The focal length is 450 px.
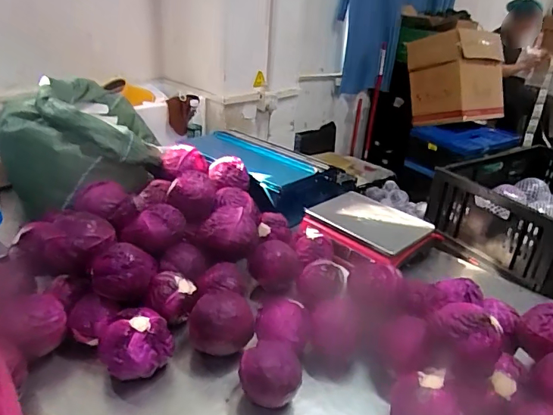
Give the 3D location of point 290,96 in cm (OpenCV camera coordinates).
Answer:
(7.3, -57.9, 232.9)

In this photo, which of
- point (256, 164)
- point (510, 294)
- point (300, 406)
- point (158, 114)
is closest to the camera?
point (300, 406)

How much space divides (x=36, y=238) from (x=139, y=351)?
1.274ft

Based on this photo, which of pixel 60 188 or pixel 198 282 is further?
pixel 60 188

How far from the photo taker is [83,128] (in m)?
1.190

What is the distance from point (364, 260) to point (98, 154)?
76.0 centimetres

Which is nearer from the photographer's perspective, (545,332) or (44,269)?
(545,332)

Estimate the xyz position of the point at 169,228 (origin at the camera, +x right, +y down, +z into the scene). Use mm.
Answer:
(-250, 49, 1041)

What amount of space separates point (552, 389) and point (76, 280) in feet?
3.049

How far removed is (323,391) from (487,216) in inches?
30.36

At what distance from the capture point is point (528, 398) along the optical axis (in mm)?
751

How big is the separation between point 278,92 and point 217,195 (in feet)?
4.247

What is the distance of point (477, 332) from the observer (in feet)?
2.347

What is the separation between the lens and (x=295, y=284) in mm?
1119

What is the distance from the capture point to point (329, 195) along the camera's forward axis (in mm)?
1401

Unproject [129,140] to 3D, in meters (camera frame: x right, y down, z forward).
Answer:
(-0.418, -0.190, 1.267)

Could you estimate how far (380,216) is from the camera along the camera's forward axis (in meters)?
1.282

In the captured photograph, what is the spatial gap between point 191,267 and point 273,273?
19.7 cm

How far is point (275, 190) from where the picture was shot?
1301mm

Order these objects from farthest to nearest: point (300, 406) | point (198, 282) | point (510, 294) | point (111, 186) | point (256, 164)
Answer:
1. point (256, 164)
2. point (510, 294)
3. point (111, 186)
4. point (198, 282)
5. point (300, 406)

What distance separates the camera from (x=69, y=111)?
1187 millimetres

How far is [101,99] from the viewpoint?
159.9cm

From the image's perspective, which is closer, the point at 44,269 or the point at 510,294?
the point at 44,269
